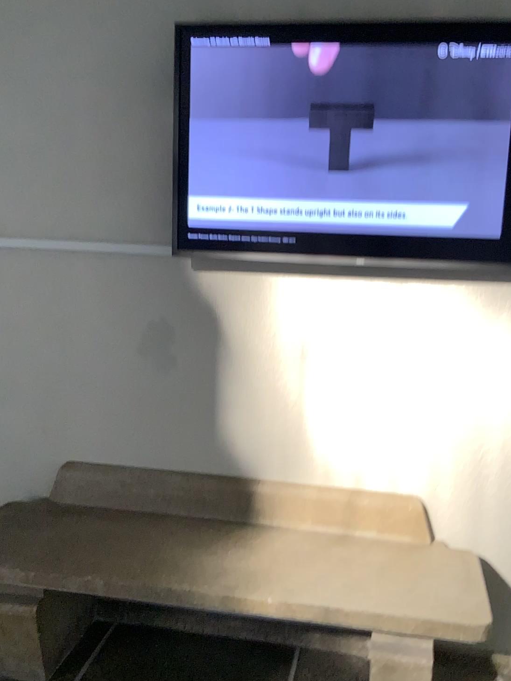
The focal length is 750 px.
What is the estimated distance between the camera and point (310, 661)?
2.58 meters

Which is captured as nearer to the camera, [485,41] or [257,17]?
[485,41]

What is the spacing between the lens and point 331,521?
2589 mm

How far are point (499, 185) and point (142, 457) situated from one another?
1.54 meters

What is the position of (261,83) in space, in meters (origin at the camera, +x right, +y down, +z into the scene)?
(0.02, -0.81, 2.37)

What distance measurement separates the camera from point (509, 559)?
255cm

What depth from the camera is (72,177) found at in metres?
2.62

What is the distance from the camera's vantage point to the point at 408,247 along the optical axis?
2350mm

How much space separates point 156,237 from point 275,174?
480 mm

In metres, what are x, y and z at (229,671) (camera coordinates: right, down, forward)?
(-0.09, 1.11, 2.51)

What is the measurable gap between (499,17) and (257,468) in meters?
1.66

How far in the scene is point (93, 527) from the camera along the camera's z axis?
2.56 metres

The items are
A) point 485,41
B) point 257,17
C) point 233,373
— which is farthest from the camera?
point 233,373

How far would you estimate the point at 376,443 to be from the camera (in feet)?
8.45

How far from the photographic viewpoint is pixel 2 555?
2.36 meters

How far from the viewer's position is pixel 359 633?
85.7 inches

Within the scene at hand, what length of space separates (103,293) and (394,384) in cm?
106

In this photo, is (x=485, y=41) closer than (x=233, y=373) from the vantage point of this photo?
Yes

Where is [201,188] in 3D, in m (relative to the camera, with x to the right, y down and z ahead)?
(-0.18, -0.50, 2.46)

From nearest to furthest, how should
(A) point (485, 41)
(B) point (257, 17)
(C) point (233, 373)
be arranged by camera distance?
(A) point (485, 41) → (B) point (257, 17) → (C) point (233, 373)

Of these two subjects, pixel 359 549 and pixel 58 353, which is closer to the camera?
pixel 359 549

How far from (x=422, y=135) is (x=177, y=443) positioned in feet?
4.41

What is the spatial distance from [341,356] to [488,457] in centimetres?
59
